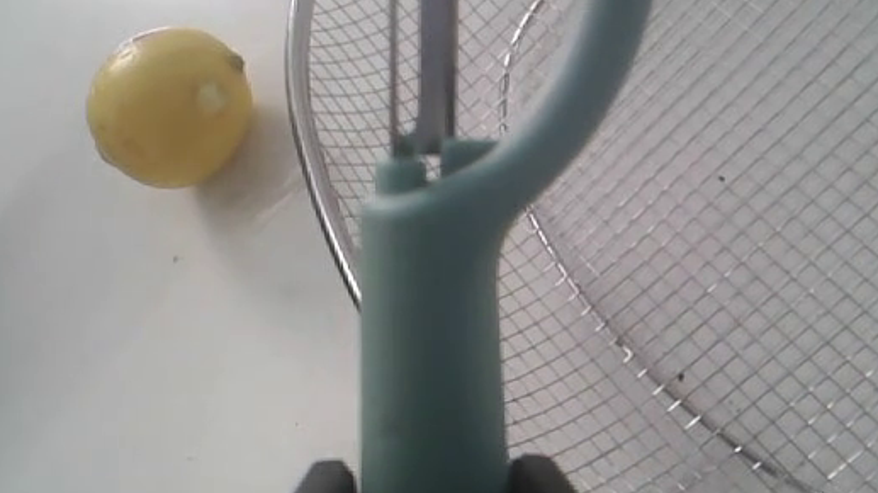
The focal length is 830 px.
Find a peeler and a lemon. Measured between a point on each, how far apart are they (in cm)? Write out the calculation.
Peeler: pixel (435, 374), depth ≈ 11.0 cm
Lemon: pixel (167, 107), depth ≈ 31.0 cm
Gap across the image ≈ 12.5 cm
Depth gap = 31.0 - 11.0 = 20.0 cm
Straight-line distance = sqrt(gap across the image^2 + depth gap^2) = sqrt(12.5^2 + 20.0^2) = 23.6 cm
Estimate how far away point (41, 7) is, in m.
0.43
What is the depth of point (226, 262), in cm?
34.2
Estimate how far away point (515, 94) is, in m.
0.29
